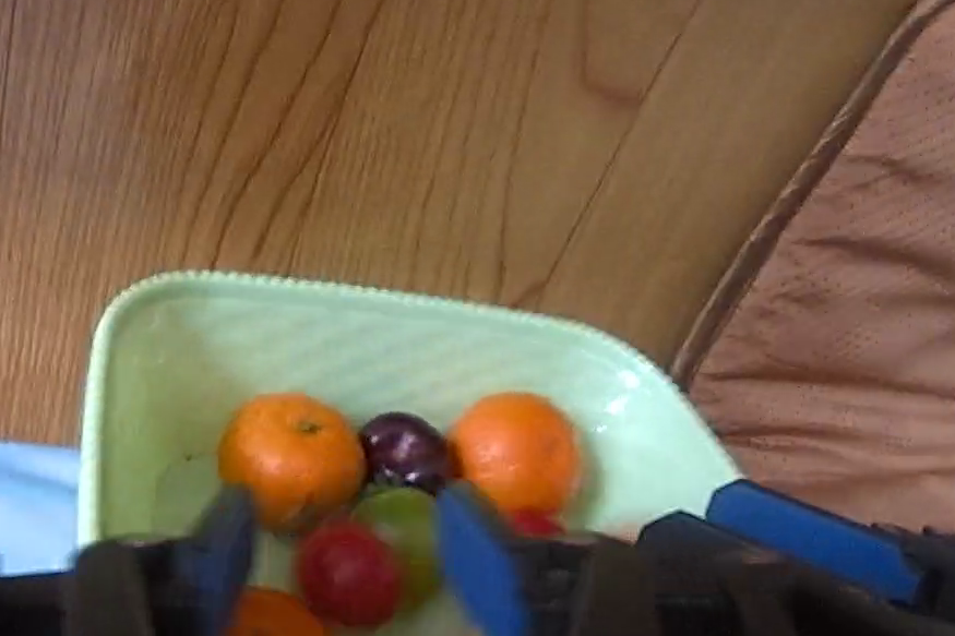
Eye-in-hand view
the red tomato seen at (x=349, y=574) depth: 17 cm.
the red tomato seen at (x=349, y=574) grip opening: 2 cm.
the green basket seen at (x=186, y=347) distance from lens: 21 cm.
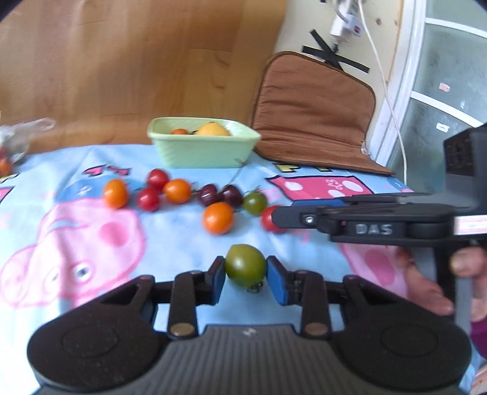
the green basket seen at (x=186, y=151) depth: 30 cm.
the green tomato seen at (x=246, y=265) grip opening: 3 cm.
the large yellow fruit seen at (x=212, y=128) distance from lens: 32 cm.
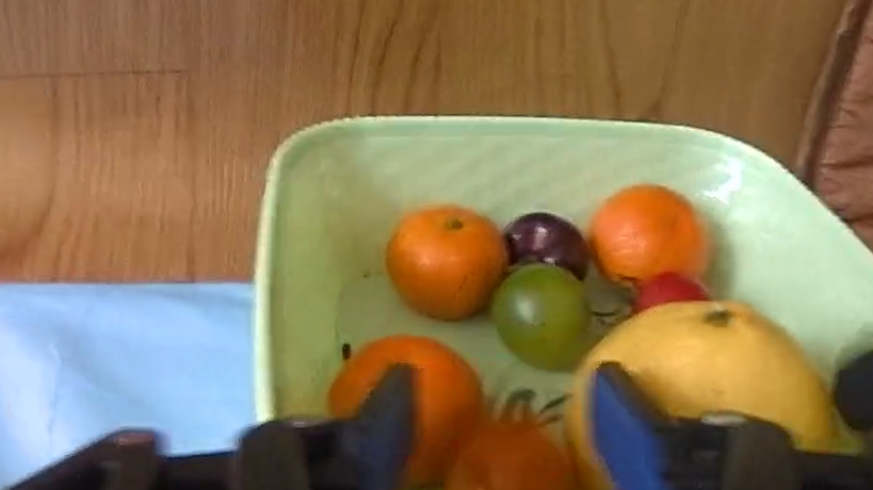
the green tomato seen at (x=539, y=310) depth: 23 cm.
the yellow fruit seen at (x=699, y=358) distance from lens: 16 cm.
